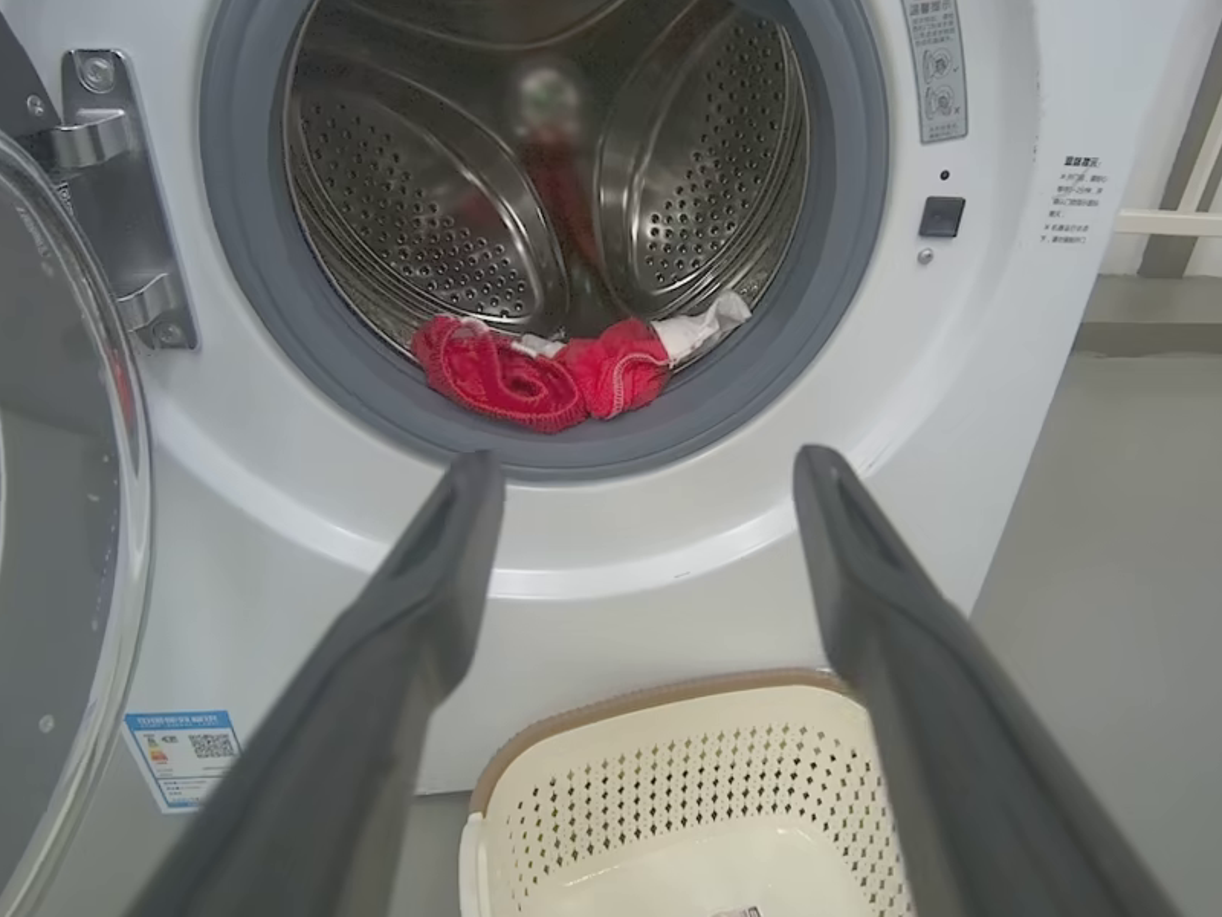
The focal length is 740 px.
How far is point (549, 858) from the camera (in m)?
0.524
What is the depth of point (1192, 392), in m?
1.333
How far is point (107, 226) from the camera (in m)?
0.333
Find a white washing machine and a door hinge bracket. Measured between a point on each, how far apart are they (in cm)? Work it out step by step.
White washing machine: pixel (799, 28), depth ≈ 35.1 cm
Door hinge bracket: pixel (92, 150), depth ≈ 30.4 cm
Difference in the image plane ≈ 31.6 cm
Depth difference = 35.1 − 30.4 = 4.7 cm
Straight-line distance = √(difference in the image plane² + depth difference²) = √(31.6² + 4.7²) = 31.9 cm
